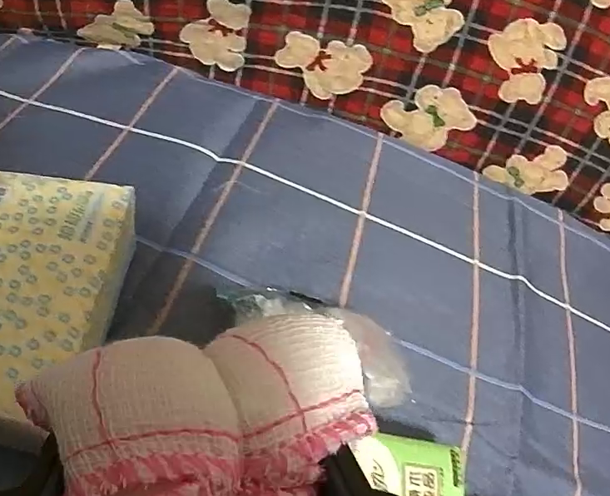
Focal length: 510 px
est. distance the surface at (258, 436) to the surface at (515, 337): 277 millimeters
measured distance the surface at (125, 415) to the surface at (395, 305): 241 millimeters
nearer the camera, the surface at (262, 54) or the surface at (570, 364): the surface at (570, 364)
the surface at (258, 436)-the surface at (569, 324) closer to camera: the surface at (258, 436)
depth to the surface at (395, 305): 313 millimeters
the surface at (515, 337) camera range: 326 millimeters
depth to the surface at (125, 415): 89 millimeters
